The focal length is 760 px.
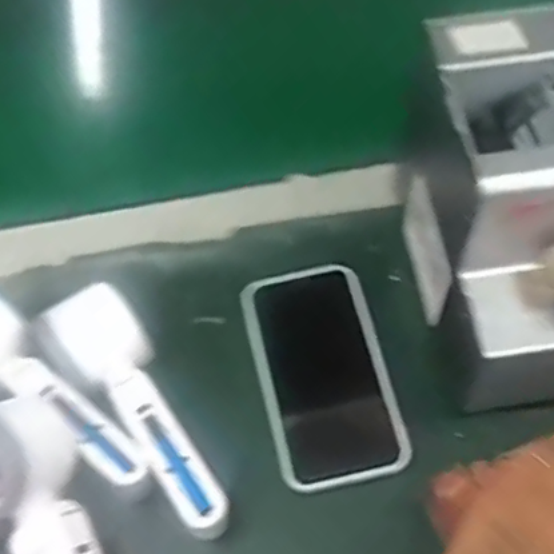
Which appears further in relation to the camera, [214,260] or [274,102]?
[274,102]

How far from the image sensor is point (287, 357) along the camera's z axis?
472mm

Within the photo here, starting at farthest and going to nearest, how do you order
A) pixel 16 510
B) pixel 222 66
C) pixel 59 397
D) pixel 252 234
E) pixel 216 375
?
pixel 222 66 > pixel 252 234 > pixel 216 375 > pixel 59 397 > pixel 16 510

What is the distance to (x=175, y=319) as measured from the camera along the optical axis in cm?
49.7

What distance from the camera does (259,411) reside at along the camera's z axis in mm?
454

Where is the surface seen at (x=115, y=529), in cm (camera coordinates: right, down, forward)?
(-9.2, 14.4, 41.9)

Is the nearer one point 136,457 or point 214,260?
point 136,457

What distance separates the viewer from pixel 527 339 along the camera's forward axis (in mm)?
402

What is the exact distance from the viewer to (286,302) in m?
0.491

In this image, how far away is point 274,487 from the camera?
0.427 m

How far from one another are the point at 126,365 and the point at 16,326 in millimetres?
71

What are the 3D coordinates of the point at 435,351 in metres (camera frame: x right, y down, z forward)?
(0.100, 0.047, 0.476)

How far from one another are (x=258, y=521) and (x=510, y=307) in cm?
18.2

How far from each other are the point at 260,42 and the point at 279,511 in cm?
50.5

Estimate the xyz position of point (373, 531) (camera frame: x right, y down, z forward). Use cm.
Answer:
(5.4, 14.2, 41.3)

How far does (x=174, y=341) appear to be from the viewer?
493 mm

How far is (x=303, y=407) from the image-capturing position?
1.488 feet

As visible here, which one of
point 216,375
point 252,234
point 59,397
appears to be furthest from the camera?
point 252,234

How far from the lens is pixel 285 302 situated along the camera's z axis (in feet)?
1.612

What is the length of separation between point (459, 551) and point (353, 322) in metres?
0.180

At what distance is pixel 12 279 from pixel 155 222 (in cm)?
10.5

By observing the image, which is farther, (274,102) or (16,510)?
(274,102)

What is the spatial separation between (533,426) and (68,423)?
0.892 ft
